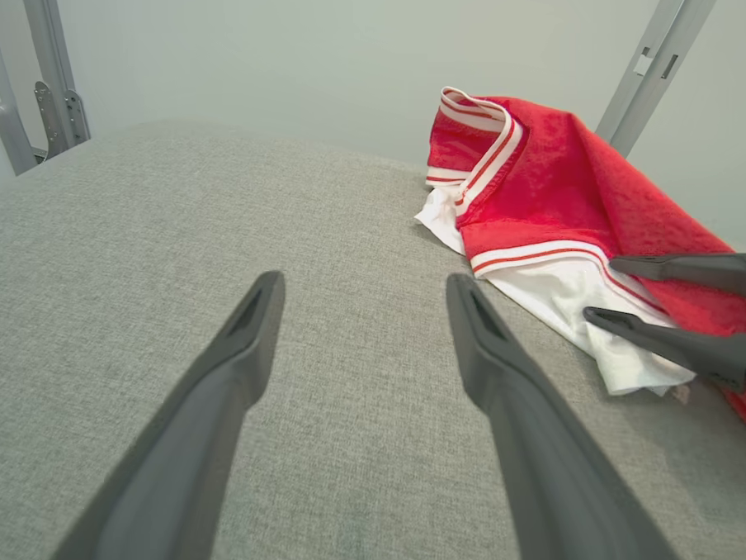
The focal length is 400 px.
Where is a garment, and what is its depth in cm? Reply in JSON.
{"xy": [544, 206], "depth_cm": 28.9}
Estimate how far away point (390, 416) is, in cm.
19.2
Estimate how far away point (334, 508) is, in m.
0.16
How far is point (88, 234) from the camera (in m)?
0.27
